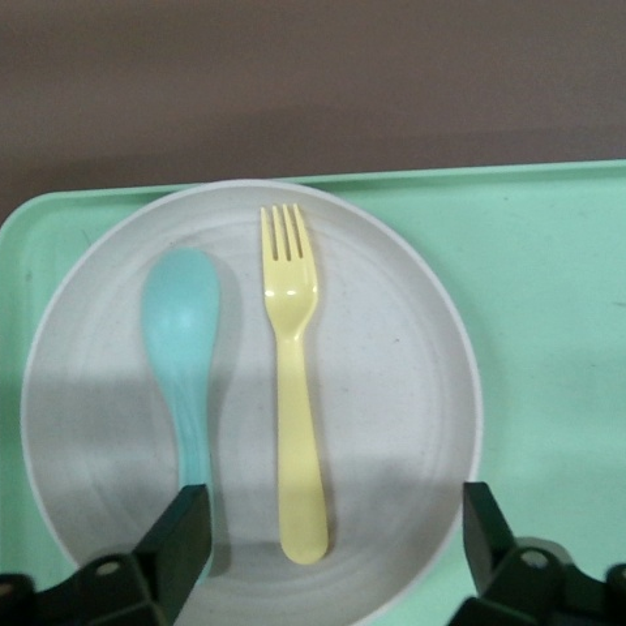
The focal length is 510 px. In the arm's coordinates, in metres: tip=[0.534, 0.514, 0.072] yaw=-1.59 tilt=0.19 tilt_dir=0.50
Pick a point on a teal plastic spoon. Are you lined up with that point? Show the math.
Teal plastic spoon: pixel (185, 354)
Spot straight below the gripper: (358, 454)
Error right in the picture ≈ -0.071 m
Error up in the picture ≈ 0.046 m
Picture right, in the arm's axes = (cos(yaw), sin(yaw)) = (cos(-1.59), sin(-1.59)) = (-0.019, -1.000)
Picture up, in the arm's axes = (-sin(yaw), cos(yaw)) = (1.000, -0.019)
Move = error right × picture right + error up × picture up = -0.071 × (-0.019, -1.000) + 0.046 × (1.000, -0.019) = (0.047, 0.070) m
Goal = tip + move = (0.534, 0.514) + (0.047, 0.070) = (0.581, 0.584) m
Length of the move = √(0.047² + 0.070²) = 0.084 m
Lined up (within 0.02 m)? 0.084 ≥ 0.02, so no
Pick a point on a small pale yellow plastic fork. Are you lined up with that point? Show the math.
Small pale yellow plastic fork: pixel (291, 378)
Spot straight below the gripper: (358, 454)
Error right in the picture ≈ -0.029 m
Error up in the picture ≈ 0.034 m
Picture right, in the arm's axes = (cos(yaw), sin(yaw)) = (cos(-1.59), sin(-1.59)) = (-0.019, -1.000)
Picture up, in the arm's axes = (-sin(yaw), cos(yaw)) = (1.000, -0.019)
Move = error right × picture right + error up × picture up = -0.029 × (-0.019, -1.000) + 0.034 × (1.000, -0.019) = (0.035, 0.028) m
Goal = tip + move = (0.534, 0.514) + (0.035, 0.028) = (0.569, 0.542) m
Length of the move = √(0.035² + 0.028²) = 0.045 m
Lined up (within 0.02 m)? 0.045 ≥ 0.02, so no
